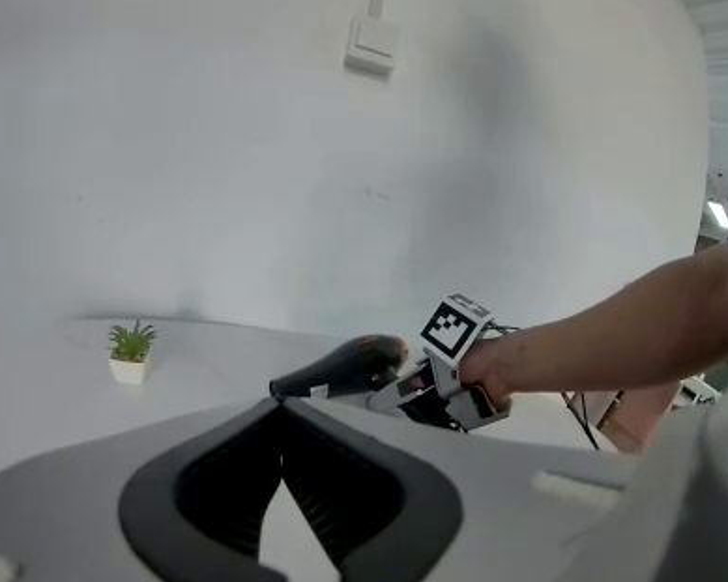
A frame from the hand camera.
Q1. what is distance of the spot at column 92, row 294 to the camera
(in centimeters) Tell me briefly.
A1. In camera coordinates, the spot at column 92, row 294 has a depth of 42.1 cm.

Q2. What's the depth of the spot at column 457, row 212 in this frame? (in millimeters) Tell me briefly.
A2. Measured from the camera, the spot at column 457, row 212 is 599 mm away.

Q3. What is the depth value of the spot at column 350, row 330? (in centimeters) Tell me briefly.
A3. The distance from the camera to the spot at column 350, row 330 is 62.5 cm.

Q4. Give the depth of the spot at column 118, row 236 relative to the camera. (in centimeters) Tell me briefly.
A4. The spot at column 118, row 236 lies at roughly 40.3 cm from the camera.

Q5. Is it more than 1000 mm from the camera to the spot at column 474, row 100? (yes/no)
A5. no

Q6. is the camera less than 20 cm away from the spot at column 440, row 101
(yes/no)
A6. no

